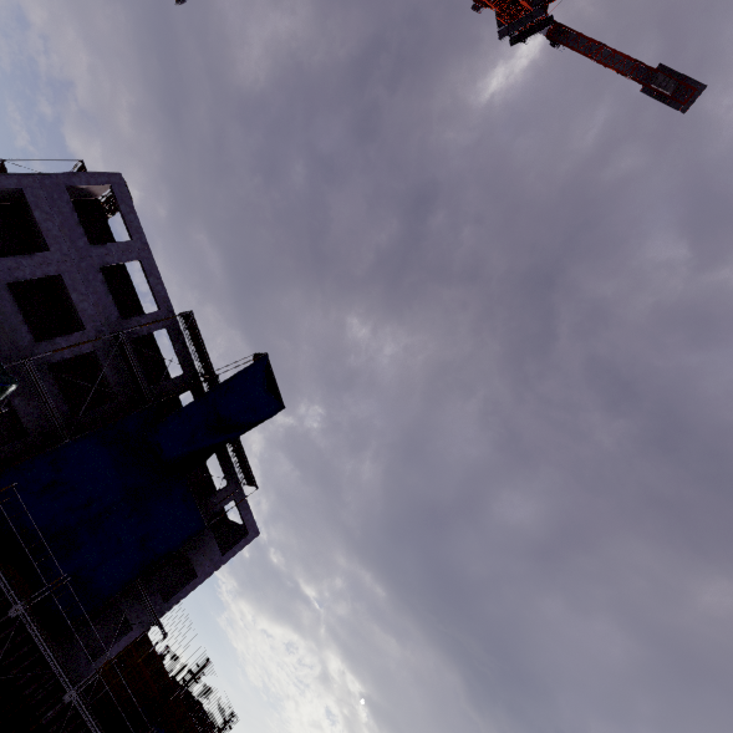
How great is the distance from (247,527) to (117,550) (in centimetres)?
896

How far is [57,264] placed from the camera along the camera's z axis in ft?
63.2

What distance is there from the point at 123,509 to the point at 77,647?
7287 millimetres

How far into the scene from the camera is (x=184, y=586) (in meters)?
23.7

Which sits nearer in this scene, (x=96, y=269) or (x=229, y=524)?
(x=96, y=269)

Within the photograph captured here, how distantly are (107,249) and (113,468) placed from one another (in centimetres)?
1148

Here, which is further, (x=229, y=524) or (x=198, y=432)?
(x=229, y=524)

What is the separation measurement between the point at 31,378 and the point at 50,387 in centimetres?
100

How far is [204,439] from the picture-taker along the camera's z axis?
22563 millimetres

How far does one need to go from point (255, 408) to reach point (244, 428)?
5.00 ft

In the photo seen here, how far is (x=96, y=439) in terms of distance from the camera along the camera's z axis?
1880cm

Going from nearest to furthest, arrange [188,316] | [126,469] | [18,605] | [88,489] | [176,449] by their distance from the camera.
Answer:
[18,605]
[88,489]
[126,469]
[176,449]
[188,316]

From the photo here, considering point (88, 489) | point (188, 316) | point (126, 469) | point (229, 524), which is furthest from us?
point (229, 524)

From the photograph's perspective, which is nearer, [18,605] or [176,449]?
[18,605]

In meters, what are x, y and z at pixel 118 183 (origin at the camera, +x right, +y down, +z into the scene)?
(-13.51, -9.94, 21.48)

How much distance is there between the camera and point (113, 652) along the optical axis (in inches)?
812

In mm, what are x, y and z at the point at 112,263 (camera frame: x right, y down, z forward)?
(-13667, -5528, 21123)

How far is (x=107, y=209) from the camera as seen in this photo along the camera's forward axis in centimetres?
3277

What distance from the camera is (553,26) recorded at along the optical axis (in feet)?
195

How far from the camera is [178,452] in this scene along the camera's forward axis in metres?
21.4

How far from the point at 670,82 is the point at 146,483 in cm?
7395

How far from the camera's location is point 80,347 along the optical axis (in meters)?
19.9

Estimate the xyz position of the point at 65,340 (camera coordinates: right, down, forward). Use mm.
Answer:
(-14977, -1277, 19396)
